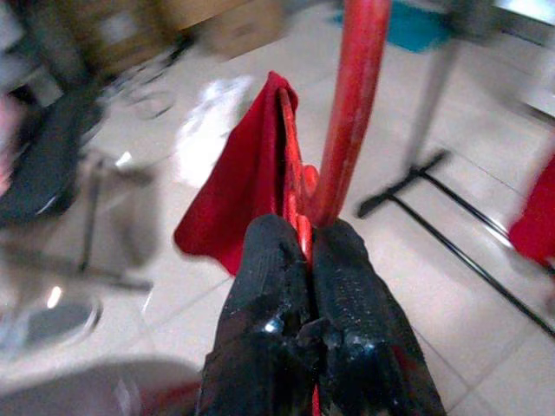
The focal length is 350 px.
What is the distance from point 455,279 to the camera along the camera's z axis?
83.9 centimetres

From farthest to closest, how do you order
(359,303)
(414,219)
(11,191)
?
(414,219) → (11,191) → (359,303)

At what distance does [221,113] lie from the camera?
1.139 m

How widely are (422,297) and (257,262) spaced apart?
0.860 metres

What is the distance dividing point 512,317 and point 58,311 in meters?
1.095

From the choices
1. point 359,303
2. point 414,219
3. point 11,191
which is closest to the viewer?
point 359,303

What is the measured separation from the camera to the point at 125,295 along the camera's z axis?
91.2 centimetres

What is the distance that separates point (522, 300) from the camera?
79.7 cm

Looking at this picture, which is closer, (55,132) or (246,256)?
(246,256)

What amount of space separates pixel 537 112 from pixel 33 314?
157.1 centimetres

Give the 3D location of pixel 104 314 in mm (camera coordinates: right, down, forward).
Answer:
(-441, 289, 891)

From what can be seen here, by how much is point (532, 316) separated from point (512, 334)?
0.214ft

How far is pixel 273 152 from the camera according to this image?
15.6 centimetres

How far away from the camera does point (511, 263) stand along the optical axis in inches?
33.48

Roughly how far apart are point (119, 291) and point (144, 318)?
0.370 feet

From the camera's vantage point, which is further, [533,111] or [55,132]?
[533,111]

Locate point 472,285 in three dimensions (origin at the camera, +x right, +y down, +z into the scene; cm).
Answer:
(47.0, 20.1, 82.9)

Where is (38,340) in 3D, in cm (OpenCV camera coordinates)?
(-59.4, 34.6, 86.7)

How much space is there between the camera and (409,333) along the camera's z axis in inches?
2.39

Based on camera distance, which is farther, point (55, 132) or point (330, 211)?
point (55, 132)

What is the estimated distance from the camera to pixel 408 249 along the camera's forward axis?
34.94 inches

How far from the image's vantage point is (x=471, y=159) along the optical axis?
1020 mm

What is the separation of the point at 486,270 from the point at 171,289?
2.599ft
